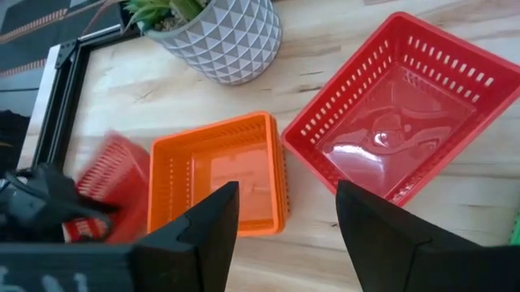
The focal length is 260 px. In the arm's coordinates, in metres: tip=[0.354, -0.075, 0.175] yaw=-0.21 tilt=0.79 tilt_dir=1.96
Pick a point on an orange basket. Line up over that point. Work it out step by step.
Orange basket: pixel (216, 175)
Spot straight below the gripper: (362, 207)
Gap right in the image: about -0.178 m
Gap up in the image: about 0.044 m
Image right, in the arm's axes = (cos(yaw), sin(yaw)) = (cos(-0.21), sin(-0.21)) = (0.978, -0.208)
Image up, in the arm's axes = (-sin(yaw), cos(yaw)) = (0.208, 0.978)
Move = gap right * image right + gap up * image up = -0.178 * (0.978, -0.208) + 0.044 * (0.208, 0.978) = (-0.165, 0.080) m
New position = tip + move = (0.354, -0.075) + (-0.165, 0.080) = (0.189, 0.005) m
Length of the move = sqrt((-0.165)^2 + 0.080^2) = 0.183 m
Lined up to begin with (within 0.02 m)? 0.183 >= 0.02, so no
